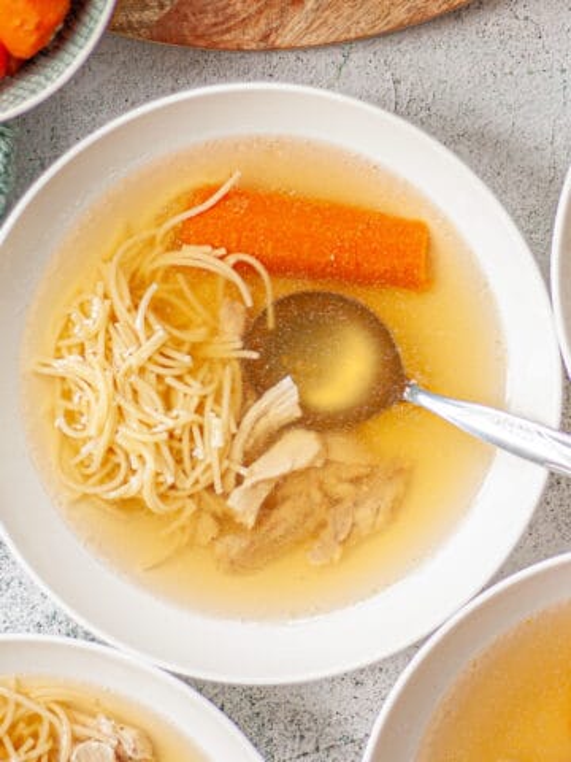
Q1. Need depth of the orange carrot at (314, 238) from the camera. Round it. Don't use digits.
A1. Fifty-nine centimetres.

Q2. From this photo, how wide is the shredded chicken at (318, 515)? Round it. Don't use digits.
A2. Three centimetres.

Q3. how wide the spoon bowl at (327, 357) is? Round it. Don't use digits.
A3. Four centimetres.

